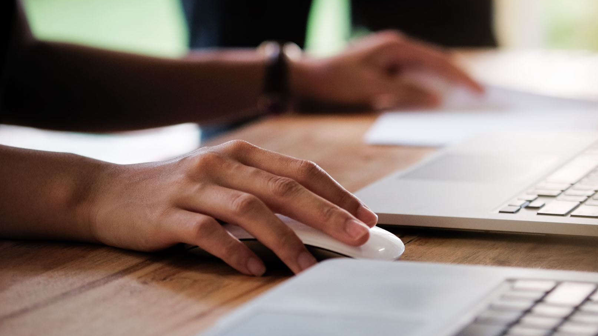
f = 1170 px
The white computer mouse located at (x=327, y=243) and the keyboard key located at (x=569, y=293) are 4.8 in apart.
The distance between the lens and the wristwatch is 41.0 in.
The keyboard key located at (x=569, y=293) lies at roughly 19.8 in from the camera.
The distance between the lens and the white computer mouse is 22.2 in.
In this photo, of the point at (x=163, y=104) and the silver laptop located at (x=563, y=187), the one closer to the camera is the silver laptop located at (x=563, y=187).
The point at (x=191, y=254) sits 23.5 in from the camera.
